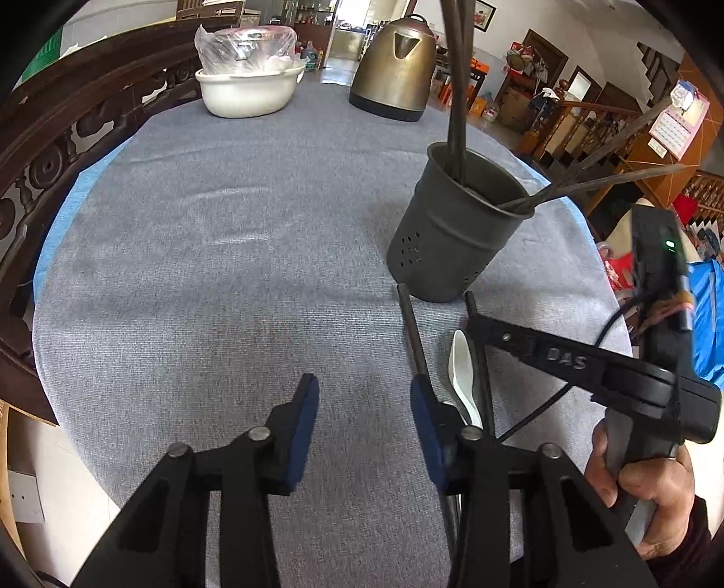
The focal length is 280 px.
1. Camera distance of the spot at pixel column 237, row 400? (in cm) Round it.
About 15 cm
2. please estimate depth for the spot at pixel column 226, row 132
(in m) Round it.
About 0.30 m
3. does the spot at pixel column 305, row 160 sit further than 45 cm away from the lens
Nope
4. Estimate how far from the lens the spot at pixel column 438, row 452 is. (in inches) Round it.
About 3 in
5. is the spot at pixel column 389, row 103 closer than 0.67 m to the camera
Yep
